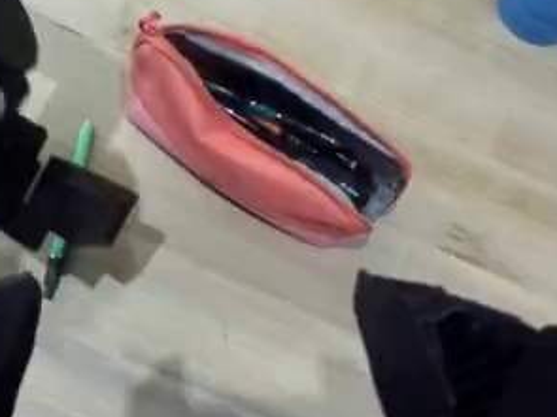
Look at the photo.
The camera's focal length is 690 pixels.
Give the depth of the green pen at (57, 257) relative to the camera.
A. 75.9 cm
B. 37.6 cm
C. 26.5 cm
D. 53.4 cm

D

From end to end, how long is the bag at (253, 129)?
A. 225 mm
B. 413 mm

A

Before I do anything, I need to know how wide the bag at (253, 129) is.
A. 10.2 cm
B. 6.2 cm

A

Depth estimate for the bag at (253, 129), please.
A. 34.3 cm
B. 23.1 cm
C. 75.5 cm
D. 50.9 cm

D

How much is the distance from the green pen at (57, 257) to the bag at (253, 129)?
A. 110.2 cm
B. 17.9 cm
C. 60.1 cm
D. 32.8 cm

B

